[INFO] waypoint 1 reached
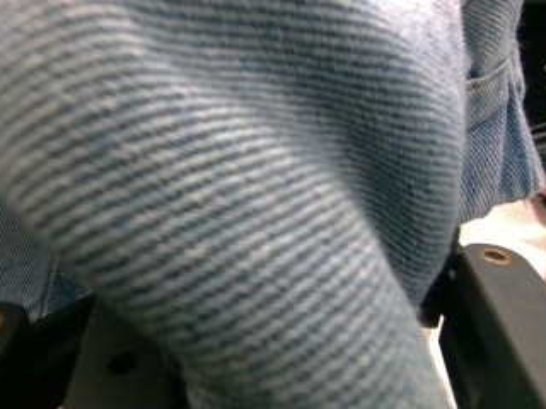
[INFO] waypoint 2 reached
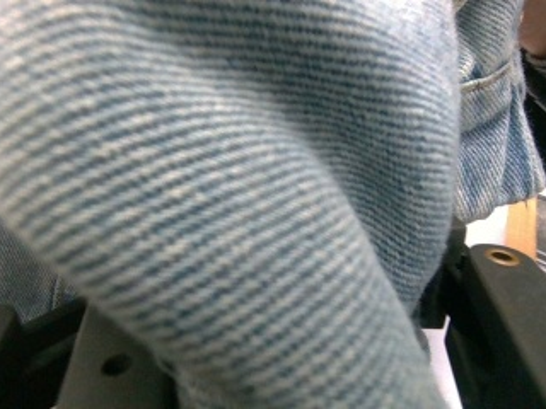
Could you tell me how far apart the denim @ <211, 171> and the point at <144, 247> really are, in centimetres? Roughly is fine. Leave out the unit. 1
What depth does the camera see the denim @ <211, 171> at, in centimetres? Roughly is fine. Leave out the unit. 4
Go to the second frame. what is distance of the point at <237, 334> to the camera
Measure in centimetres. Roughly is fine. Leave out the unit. 4
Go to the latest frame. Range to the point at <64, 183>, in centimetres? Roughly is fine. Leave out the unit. 4
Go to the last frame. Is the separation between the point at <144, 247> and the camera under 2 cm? no
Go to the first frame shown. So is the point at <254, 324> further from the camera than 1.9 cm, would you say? yes
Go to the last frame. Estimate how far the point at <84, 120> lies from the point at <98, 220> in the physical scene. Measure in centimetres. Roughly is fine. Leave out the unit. 1
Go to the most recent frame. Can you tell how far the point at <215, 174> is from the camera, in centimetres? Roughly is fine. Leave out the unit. 4
